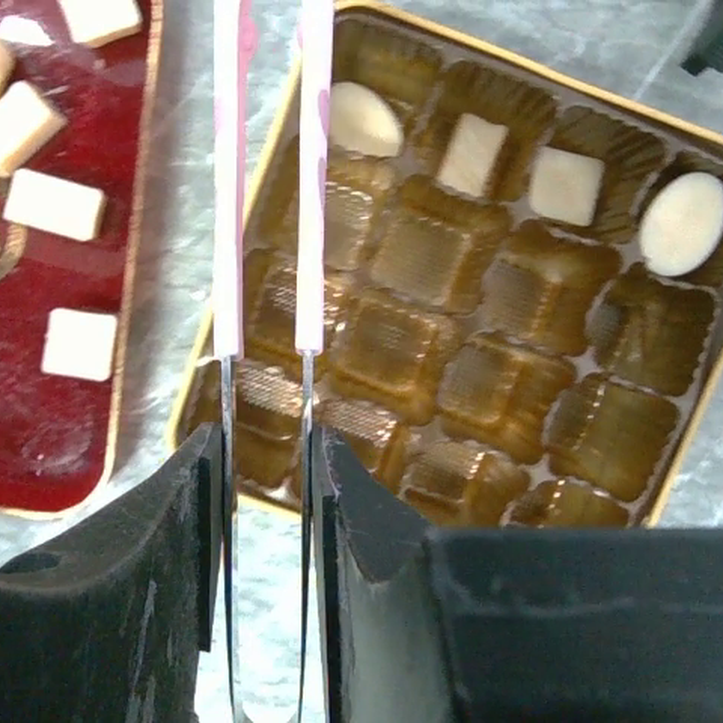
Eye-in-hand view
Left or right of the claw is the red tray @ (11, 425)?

left

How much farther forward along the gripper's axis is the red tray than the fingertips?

8.5 cm

